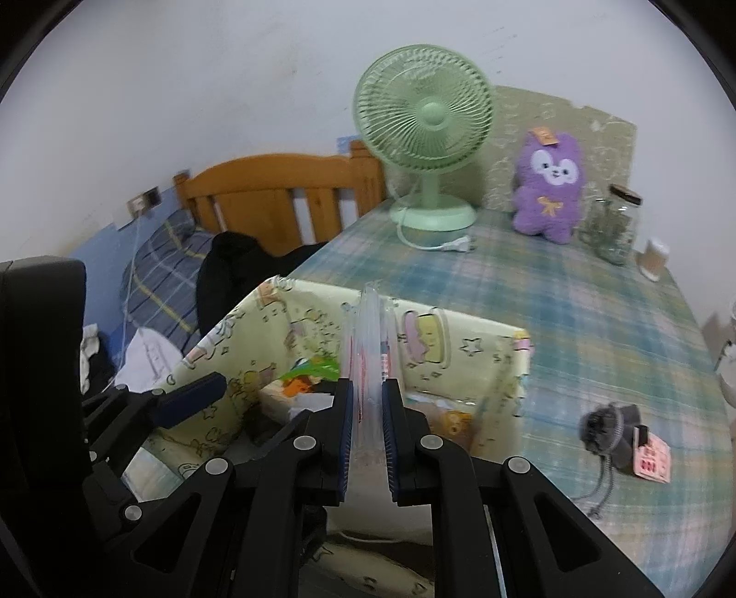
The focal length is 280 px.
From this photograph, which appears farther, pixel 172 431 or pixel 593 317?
pixel 593 317

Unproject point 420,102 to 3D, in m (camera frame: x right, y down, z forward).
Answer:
(0.075, -0.293, 0.302)

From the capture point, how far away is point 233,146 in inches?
28.90

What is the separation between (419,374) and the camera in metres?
0.20

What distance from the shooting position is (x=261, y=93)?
1.880 feet

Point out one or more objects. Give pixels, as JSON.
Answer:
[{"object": "clear zip bag", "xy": [368, 341]}]

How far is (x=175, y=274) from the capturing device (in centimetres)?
76.7

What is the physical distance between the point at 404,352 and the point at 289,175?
2.269 feet

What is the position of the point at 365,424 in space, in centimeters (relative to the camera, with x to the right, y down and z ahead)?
(0.0, 5.1, 12.6)

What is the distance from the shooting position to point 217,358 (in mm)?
175

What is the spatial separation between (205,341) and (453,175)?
579 mm

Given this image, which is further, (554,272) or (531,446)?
(554,272)

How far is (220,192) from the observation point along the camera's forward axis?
859 millimetres

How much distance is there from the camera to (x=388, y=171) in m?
0.61

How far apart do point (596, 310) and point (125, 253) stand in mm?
1369

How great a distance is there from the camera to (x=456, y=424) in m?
0.18

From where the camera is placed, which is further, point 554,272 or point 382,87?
point 554,272

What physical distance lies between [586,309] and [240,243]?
0.81m
